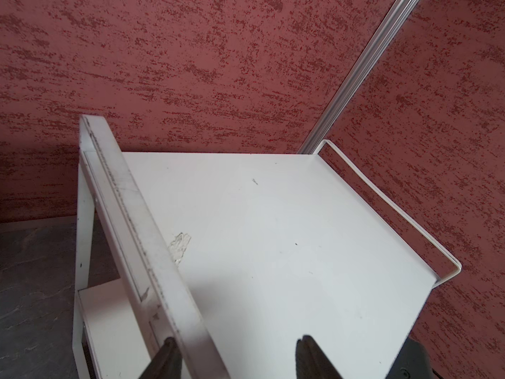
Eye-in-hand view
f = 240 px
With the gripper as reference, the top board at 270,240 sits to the right.
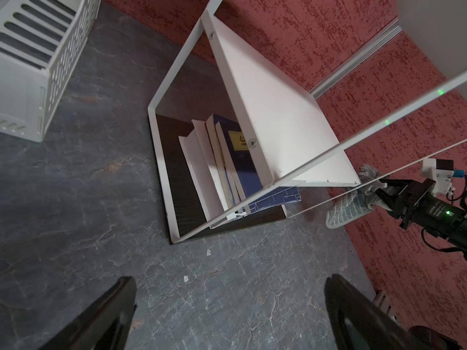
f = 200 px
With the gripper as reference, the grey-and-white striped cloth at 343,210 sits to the right.
